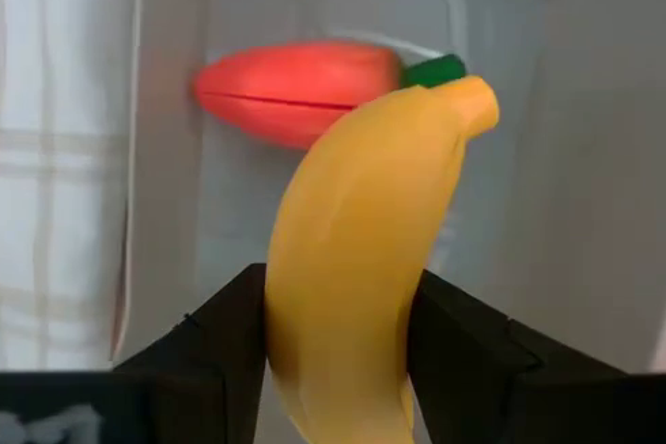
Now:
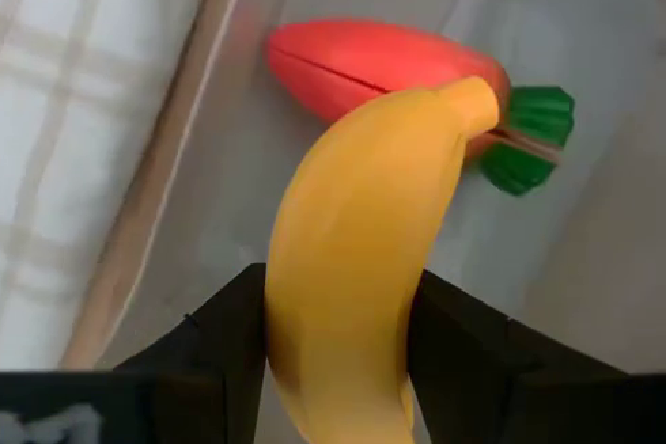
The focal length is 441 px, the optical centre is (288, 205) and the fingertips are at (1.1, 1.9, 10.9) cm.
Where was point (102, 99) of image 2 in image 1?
[78, 171]
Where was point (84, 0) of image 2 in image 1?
[45, 96]
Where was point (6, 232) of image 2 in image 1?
[30, 299]
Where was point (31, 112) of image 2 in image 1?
[28, 196]
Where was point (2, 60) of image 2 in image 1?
out of view
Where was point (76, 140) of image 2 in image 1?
[67, 209]
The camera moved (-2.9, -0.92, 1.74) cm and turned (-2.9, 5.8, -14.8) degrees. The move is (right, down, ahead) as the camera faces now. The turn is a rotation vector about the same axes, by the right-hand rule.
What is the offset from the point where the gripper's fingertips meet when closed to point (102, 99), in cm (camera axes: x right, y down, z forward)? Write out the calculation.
In image 1: (78, 171)
Lens distortion: small
With the camera's turn undone = (78, 171) rotated by (2.9, -5.8, 14.8) degrees = (39, 84)
Shift in x = 39 − 102 = -63 px
Pixels from centre = 39 − 288 = -249 px
Depth = (focal length × move right − pixels from centre × move ahead) ÷ shift = (441 × (-2.9) − (-249) × 1.74) ÷ (-63) = (-1278.9 − (-433.26)) ÷ (-63) = -845.64 ÷ (-63) = 13.4 cm
Right of the camera = (x − centre x) × depth ÷ focal length = (102 − 288) × 13.4 ÷ 441 = -5.7 cm
Down from the camera = (y − centre y) × depth ÷ focal length = (99 − 205) × 13.4 ÷ 441 = -3.2 cm
Offset = (right, down, depth) − fingertips = (-5.7, -3.2, 13.4) − (1.1, 1.9, 10.9) = (-6.8, -5.1, 2.5) cm
Would closing now pinch that exact spot? no
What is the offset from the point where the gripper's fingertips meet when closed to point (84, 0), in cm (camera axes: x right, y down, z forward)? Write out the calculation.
In image 1: (45, 96)
Lens distortion: small
With the camera's turn undone = (45, 96) rotated by (2.9, -5.8, 14.8) degrees = (21, -5)
Shift in x = 21 − 84 = -63 px
Pixels from centre = 21 − 288 = -267 px
Depth = (focal length × move right − pixels from centre × move ahead) ÷ shift = (441 × (-2.9) − (-267) × 1.74) ÷ (-63) = (-1278.9 − (-464.58)) ÷ (-63) = -814.32 ÷ (-63) = 12.9 cm
Right of the camera = (x − centre x) × depth ÷ focal length = (84 − 288) × 12.9 ÷ 441 = -6.0 cm
Down from the camera = (y − centre y) × depth ÷ focal length = (0 − 205) × 12.9 ÷ 441 = -6.0 cm
Offset = (right, down, depth) − fingertips = (-6.0, -6.0, 12.9) − (1.1, 1.9, 10.9) = (-7.1, -7.9, 2.0) cm
Would closing now pinch that exact spot? no
